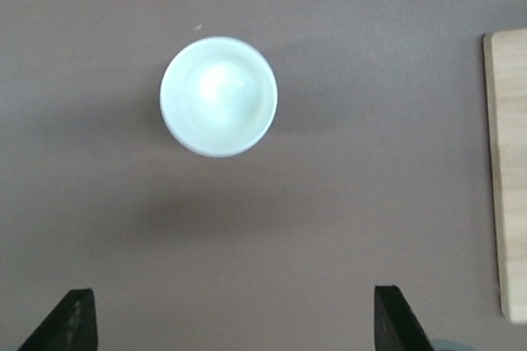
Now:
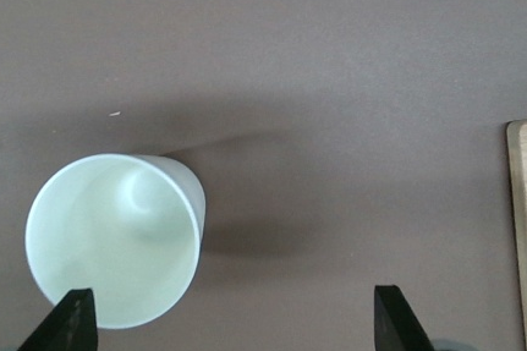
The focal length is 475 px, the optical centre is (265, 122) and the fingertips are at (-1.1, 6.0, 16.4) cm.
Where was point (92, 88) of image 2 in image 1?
[180, 9]
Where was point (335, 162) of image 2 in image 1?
[359, 63]
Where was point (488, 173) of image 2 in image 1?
[469, 71]
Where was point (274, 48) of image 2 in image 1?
out of view
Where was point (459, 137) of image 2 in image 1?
[448, 45]
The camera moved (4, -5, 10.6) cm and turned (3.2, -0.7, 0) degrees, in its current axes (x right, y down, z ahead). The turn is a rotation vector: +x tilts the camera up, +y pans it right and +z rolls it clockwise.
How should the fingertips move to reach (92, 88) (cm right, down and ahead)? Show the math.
Match in image 1: (180, 9)
Lens distortion: small
Without the rotation = (180, 9) rotated by (-3.2, 0.7, 0) degrees = (187, 37)
Parallax in x = 187 - 92 = 95 px
Pixels from centre = 187 - 265 = -78 px
Depth = (focal length × move right - pixels from centre × move ahead) / parallax = (475 × 4 - (-78) × 10.6) / 95 = (1900 - (-826.8)) / 95 = 2726.8 / 95 = 28.7 cm
Right of the camera = (x - centre x) × depth / focal length = (92 - 265) × 28.7 / 475 = -10.5 cm
Down from the camera = (y - centre y) × depth / focal length = (88 - 122) × 28.7 / 475 = -2.1 cm
Offset = (right, down, depth) - fingertips = (-10.5, -2.1, 28.7) - (-1.1, 6.0, 16.4) = (-9.4, -8.1, 12.3) cm
If I closed now, would that point be between the fingertips? no
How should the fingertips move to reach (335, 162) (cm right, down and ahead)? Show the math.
Match in image 1: (359, 63)
Lens distortion: small
Without the rotation = (359, 63) rotated by (-3.2, 0.7, 0) degrees = (365, 90)
Parallax in y = 90 - 162 = -72 px
Pixels from centre = 90 - 122 = -32 px
Depth = (focal length × move down - pixels from centre × move ahead) / parallax = (475 × (-5) - (-32) × 10.6) / (-72) = (-2375 - (-339.2)) / (-72) = -2035.8 / (-72) = 28.3 cm
Right of the camera = (x - centre x) × depth / focal length = (335 - 265) × 28.3 / 475 = 4.2 cm
Down from the camera = (y - centre y) × depth / focal length = (162 - 122) × 28.3 / 475 = 2.4 cm
Offset = (right, down, depth) - fingertips = (4.2, 2.4, 28.3) - (-1.1, 6.0, 16.4) = (5.3, -3.6, 11.9) cm
If I closed now, would that point be between the fingertips? no
